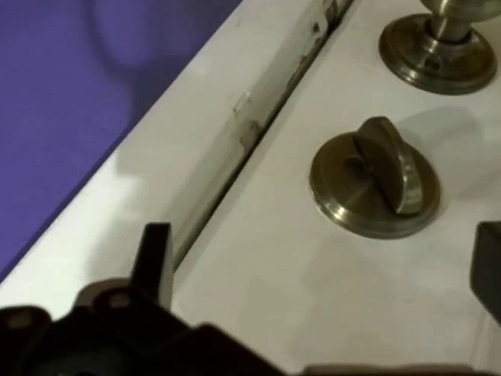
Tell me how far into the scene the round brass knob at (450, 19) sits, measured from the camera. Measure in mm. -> Depth: 297mm.
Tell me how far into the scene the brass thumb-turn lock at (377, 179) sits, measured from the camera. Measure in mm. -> Depth: 262mm.
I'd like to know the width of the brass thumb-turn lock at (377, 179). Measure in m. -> Something like 0.061m.
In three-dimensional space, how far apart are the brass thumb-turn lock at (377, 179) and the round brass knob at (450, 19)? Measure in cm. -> About 10.4cm apart.
